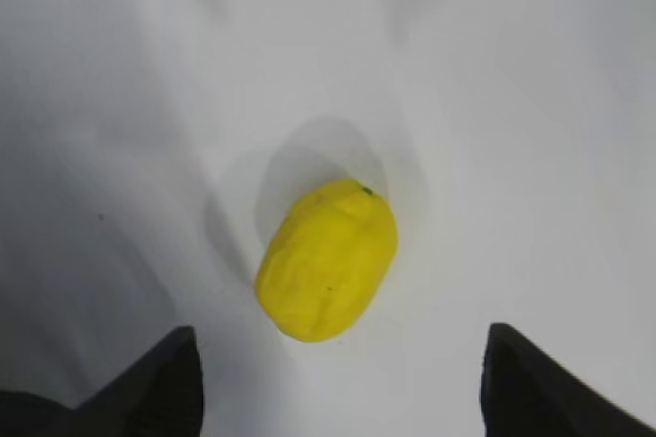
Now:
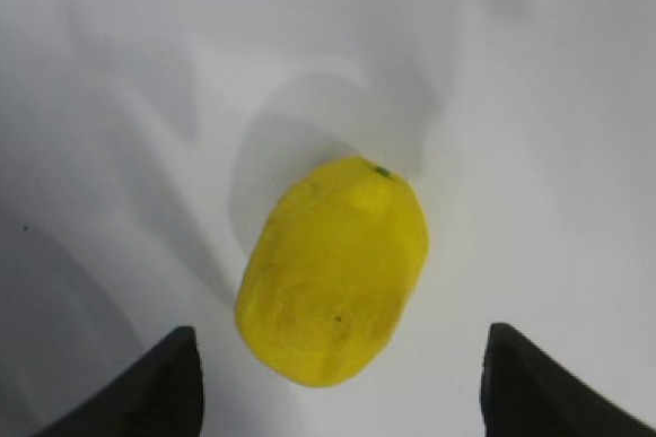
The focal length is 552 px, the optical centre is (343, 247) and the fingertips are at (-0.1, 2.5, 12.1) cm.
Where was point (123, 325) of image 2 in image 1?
[164, 299]
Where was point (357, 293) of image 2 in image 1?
[344, 271]
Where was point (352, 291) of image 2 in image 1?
[340, 270]
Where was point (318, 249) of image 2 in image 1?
[318, 238]
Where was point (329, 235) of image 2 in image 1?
[326, 229]
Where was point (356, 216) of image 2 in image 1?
[346, 219]
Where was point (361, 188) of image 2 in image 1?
[352, 200]
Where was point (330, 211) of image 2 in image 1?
[328, 214]
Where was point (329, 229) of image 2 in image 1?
[326, 225]
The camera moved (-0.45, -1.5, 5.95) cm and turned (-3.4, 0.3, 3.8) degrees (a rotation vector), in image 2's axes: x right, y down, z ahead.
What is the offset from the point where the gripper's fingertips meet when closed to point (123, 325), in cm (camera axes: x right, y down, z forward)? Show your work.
In image 1: (164, 299)
Lens distortion: small
Corrected for the turn = (164, 299) rotated by (3.4, -0.3, -3.8) degrees = (164, 278)
Shift in y = 278 − 325 = -47 px
Pixels from centre = 278 − 247 = 31 px
Depth = (focal length × move down − pixels from centre × move ahead) / shift = (552 × (-1.5) − 31 × 5.95) / (-47) = (-828 − 184.45) / (-47) = -1012.45 / (-47) = 21.5 cm
Right of the camera = (x − centre x) × depth / focal length = (123 − 343) × 21.5 / 552 = -8.6 cm
Down from the camera = (y − centre y) × depth / focal length = (325 − 247) × 21.5 / 552 = 3.0 cm
From the fingertips = (right, down, depth) − fingertips = (-8.6, 3.0, 21.5) − (-0.1, 2.5, 12.1) = (-8.5, 0.5, 9.4) cm
If I closed now, would that point be between the fingertips? no
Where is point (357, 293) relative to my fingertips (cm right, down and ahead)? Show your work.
In image 1: (344, 271)
Lens distortion: small
Corrected for the turn = (344, 271) rotated by (3.4, -0.3, -3.8) degrees = (342, 238)
Shift in y = 238 − 293 = -55 px
Pixels from centre = 238 − 247 = -9 px
Depth = (focal length × move down − pixels from centre × move ahead) / shift = (552 × (-1.5) − (-9) × 5.95) / (-55) = (-828 − (-53.55)) / (-55) = -774.45 / (-55) = 14.1 cm
Right of the camera = (x − centre x) × depth / focal length = (357 − 343) × 14.1 / 552 = 0.4 cm
Down from the camera = (y − centre y) × depth / focal length = (293 − 247) × 14.1 / 552 = 1.2 cm
From the fingertips = (right, down, depth) − fingertips = (0.4, 1.2, 14.1) − (-0.1, 2.5, 12.1) = (0.5, -1.3, 2.0) cm
If I closed now, would that point be between the fingertips? no
